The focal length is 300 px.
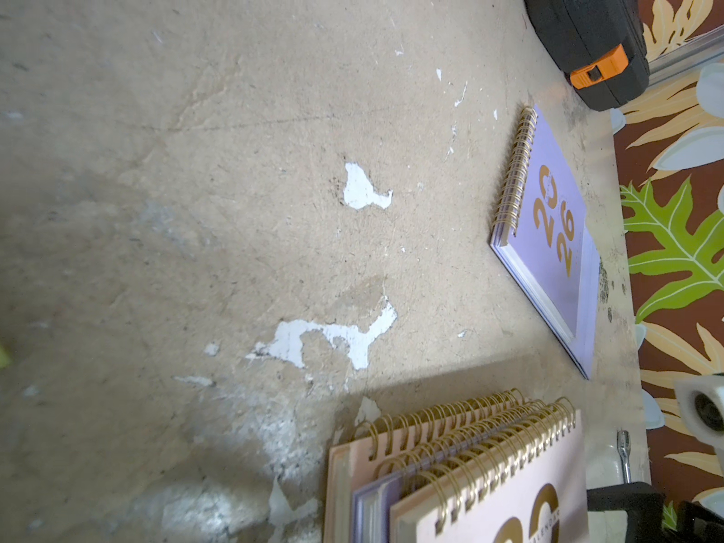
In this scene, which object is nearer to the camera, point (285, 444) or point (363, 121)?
point (285, 444)

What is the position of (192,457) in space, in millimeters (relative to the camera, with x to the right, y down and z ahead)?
(-50, 52, 95)

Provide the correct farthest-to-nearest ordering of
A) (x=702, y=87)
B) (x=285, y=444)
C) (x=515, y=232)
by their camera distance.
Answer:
(x=702, y=87), (x=515, y=232), (x=285, y=444)

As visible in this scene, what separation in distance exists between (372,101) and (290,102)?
4.7 centimetres

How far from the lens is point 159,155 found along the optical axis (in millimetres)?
98

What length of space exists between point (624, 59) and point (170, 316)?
0.482m

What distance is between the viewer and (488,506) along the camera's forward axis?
10.9cm

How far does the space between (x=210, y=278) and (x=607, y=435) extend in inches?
16.28

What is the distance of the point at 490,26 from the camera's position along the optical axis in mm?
247

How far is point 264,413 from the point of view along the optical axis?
108 mm

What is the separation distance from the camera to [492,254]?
20.8 centimetres

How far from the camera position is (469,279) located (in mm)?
188

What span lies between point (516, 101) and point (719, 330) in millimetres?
469

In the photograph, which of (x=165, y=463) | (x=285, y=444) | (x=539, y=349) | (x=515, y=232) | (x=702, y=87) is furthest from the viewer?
(x=702, y=87)

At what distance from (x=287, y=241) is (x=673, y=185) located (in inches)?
25.76

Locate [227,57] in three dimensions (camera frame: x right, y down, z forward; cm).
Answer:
(-4.8, -7.3, 11.4)

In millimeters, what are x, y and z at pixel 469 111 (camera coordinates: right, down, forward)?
(77, -107, 210)

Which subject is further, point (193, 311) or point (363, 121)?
point (363, 121)

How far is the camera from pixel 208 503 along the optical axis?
96 millimetres

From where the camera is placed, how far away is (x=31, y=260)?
0.265 ft

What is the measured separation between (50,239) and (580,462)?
0.841 ft

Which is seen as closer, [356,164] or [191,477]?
[191,477]

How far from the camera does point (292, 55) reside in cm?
13.0
